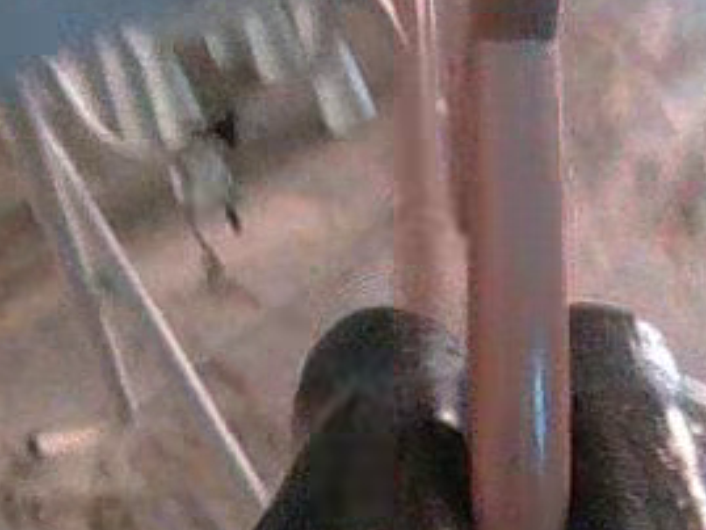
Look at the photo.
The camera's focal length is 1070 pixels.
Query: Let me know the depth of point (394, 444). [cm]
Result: 6.7 centimeters from the camera.
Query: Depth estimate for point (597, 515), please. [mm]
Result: Maybe 62 millimeters.
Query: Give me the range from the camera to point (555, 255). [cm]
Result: About 6.9 centimeters from the camera.
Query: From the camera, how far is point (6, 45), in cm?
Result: Roughly 35.3 centimeters.
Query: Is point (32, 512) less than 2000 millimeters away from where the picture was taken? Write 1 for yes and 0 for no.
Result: 1
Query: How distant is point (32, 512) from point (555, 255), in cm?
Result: roughly 121.1 centimeters
